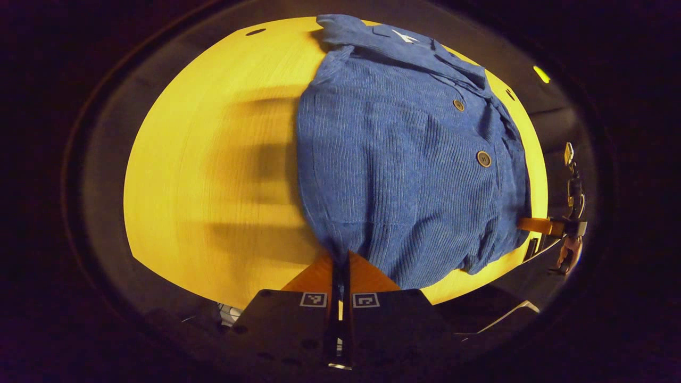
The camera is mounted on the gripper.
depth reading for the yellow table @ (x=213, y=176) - 5.8 in
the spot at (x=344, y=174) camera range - 5.3 in
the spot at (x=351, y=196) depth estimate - 5.3 in
